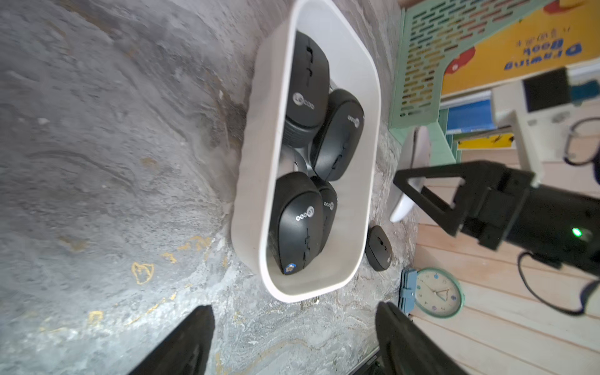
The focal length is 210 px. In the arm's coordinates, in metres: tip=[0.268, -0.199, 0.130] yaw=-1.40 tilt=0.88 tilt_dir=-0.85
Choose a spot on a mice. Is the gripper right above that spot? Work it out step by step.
Mice: at (297, 212)
Going straight down, the gripper lands at: (194, 251)
Error right in the image ≈ 0.062 m
Error up in the image ≈ 0.030 m
Image right, in the arm's axes = (cos(yaw), sin(yaw)) = (cos(-1.40), sin(-1.40)) = (0.170, -0.985)
Image up, in the arm's axes = (-sin(yaw), cos(yaw)) = (0.985, 0.170)
Move = error right · image right + error up · image up = 0.062 · (0.170, -0.985) + 0.030 · (0.985, 0.170) = (0.040, -0.056) m
New position = tip + move = (0.268, -0.199) + (0.040, -0.056) = (0.308, -0.255) m
Length of the move = √(0.040² + (-0.056)²) = 0.069 m
Lined up (within 0.02 m)? 0.069 ≥ 0.02, so no
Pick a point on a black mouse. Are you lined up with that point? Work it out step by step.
Black mouse: at (336, 139)
Going straight down, the gripper lands at: (194, 251)
Error right in the image ≈ 0.126 m
Error up in the image ≈ 0.095 m
Image right, in the arm's axes = (cos(yaw), sin(yaw)) = (cos(-1.40), sin(-1.40)) = (0.170, -0.985)
Image up, in the arm's axes = (-sin(yaw), cos(yaw)) = (0.985, 0.170)
Move = error right · image right + error up · image up = 0.126 · (0.170, -0.985) + 0.095 · (0.985, 0.170) = (0.115, -0.108) m
New position = tip + move = (0.268, -0.199) + (0.115, -0.108) = (0.383, -0.307) m
Length of the move = √(0.115² + (-0.108)²) = 0.158 m
Lined up (within 0.02 m)? 0.158 ≥ 0.02, so no
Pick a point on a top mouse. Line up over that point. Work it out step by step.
Top mouse: at (309, 77)
Going straight down, the gripper lands at: (194, 251)
Error right in the image ≈ 0.074 m
Error up in the image ≈ 0.137 m
Image right, in the arm's axes = (cos(yaw), sin(yaw)) = (cos(-1.40), sin(-1.40)) = (0.170, -0.985)
Image up, in the arm's axes = (-sin(yaw), cos(yaw)) = (0.985, 0.170)
Move = error right · image right + error up · image up = 0.074 · (0.170, -0.985) + 0.137 · (0.985, 0.170) = (0.148, -0.050) m
New position = tip + move = (0.268, -0.199) + (0.148, -0.050) = (0.416, -0.249) m
Length of the move = √(0.148² + (-0.050)²) = 0.156 m
Lined up to begin with (within 0.02 m)? 0.156 ≥ 0.02, so no
